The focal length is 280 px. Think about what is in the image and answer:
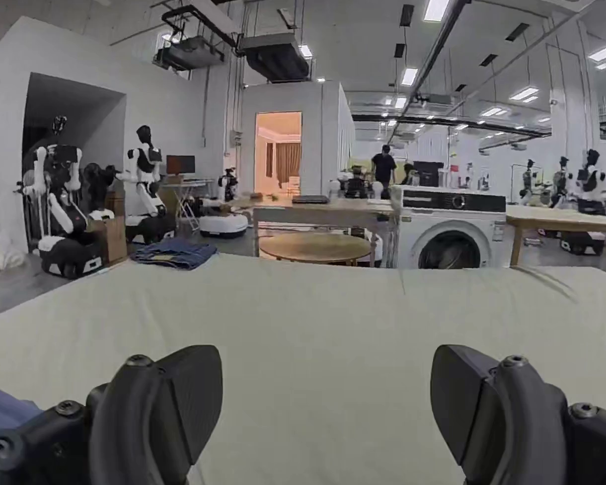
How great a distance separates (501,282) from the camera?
782mm

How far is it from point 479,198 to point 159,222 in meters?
3.444

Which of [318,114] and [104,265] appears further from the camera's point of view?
[318,114]

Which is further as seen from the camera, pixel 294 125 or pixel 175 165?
pixel 294 125

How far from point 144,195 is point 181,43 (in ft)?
10.981

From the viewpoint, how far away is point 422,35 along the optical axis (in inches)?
236.19

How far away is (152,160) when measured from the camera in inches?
129.28

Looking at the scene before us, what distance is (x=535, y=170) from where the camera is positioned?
5.047m

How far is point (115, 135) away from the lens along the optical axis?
401.3 cm

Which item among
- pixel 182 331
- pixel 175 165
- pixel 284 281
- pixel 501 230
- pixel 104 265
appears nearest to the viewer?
pixel 182 331

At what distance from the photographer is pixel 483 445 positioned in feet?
0.216

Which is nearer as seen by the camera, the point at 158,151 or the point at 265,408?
the point at 265,408

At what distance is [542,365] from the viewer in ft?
1.203

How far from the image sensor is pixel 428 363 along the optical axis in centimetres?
44.5

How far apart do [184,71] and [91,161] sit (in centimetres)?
297.6

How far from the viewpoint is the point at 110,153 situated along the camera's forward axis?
409.4 cm

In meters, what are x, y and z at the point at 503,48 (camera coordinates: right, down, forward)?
(5.897, -5.681, 5.586)

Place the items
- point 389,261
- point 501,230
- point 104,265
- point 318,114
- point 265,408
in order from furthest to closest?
point 318,114
point 104,265
point 389,261
point 501,230
point 265,408

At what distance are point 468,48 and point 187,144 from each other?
8396mm

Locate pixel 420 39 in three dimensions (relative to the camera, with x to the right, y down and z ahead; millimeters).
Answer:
(3325, -5794, 6223)

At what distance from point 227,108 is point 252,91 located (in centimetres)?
84.3

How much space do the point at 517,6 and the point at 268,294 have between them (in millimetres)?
7855

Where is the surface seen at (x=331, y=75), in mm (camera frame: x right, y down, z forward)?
(871, -5510, 8263)
